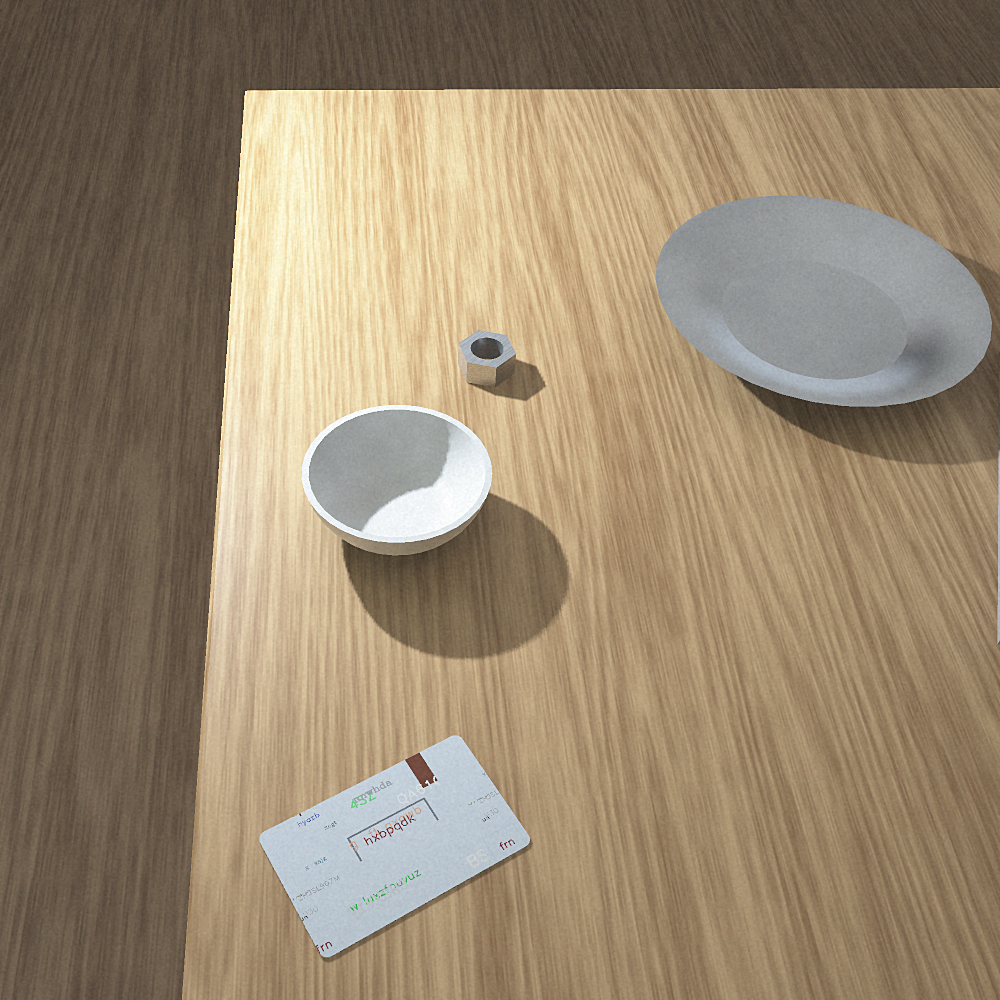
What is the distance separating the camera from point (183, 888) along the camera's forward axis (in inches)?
43.84

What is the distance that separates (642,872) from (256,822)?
0.469 ft

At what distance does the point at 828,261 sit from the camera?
70.4cm

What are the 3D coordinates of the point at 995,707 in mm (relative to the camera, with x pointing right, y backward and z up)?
(204, -512, -85)

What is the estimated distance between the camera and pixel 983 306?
0.658 meters

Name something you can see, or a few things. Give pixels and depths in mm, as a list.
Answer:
- nut (486, 367): 617 mm
- card (392, 844): 456 mm

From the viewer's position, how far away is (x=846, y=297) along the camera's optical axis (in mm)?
684

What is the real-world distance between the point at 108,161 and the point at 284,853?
5.368ft

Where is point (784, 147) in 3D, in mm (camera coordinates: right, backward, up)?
(181, -792, 224)

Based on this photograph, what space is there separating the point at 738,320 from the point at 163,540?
0.885 metres

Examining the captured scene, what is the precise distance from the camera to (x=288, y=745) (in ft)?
1.582

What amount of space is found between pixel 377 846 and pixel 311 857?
2.4 cm

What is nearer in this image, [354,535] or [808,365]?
[354,535]

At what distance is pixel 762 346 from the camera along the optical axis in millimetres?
652

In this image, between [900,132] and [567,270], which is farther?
[900,132]

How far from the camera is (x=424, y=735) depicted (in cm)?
48.9

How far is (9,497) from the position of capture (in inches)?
55.60

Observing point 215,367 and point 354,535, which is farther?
point 215,367
